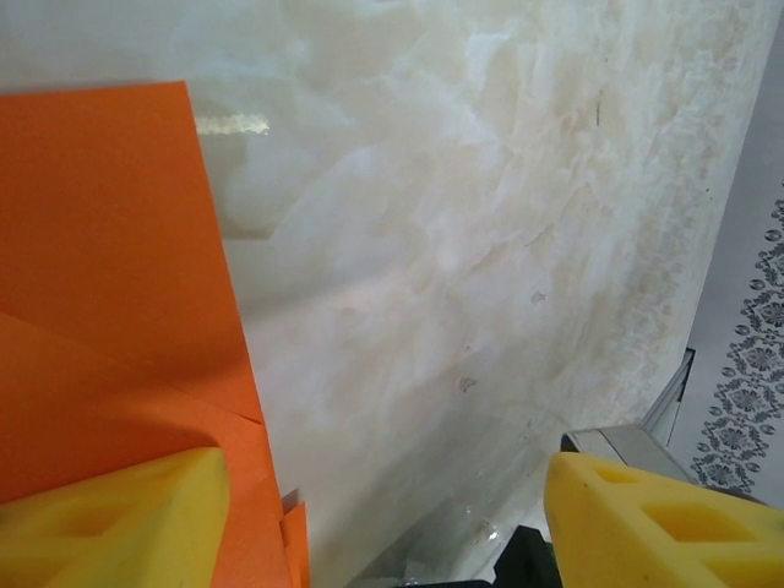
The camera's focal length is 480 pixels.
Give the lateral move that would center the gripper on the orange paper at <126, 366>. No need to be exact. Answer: Left: 0.04 m.
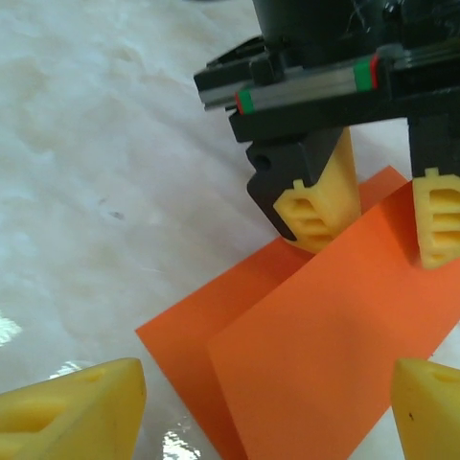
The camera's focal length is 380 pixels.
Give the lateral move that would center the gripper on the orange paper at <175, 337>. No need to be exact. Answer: Left: 0.04 m.
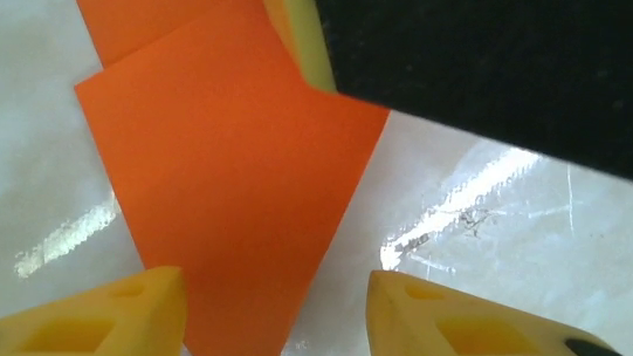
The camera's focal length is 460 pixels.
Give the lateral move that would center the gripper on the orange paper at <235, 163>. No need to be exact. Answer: Left: 0.01 m.
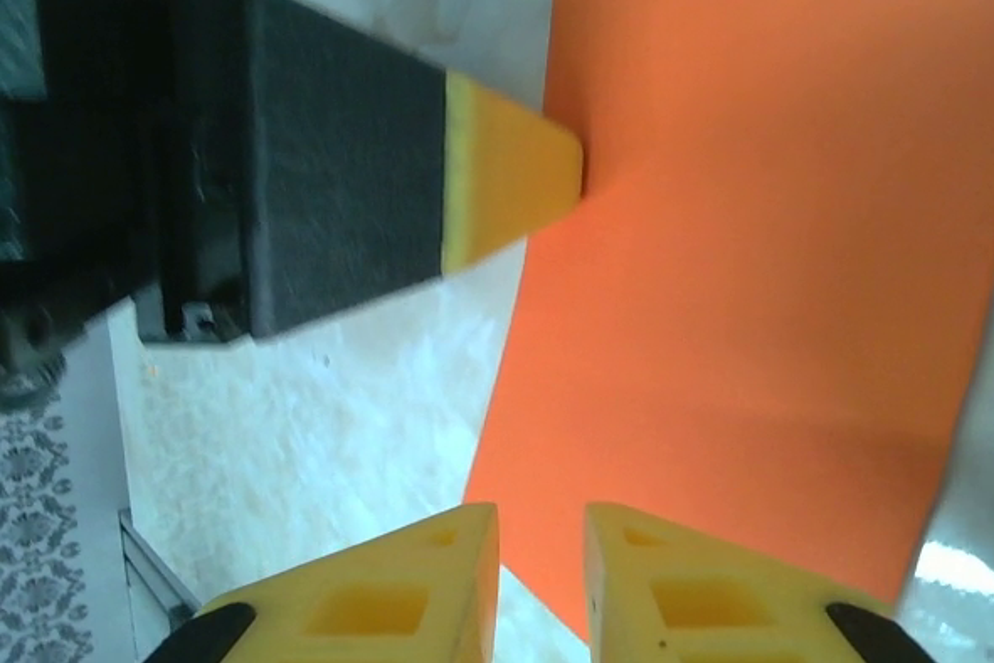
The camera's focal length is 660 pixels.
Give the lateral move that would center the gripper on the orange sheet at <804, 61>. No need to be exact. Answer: Right: 0.04 m.
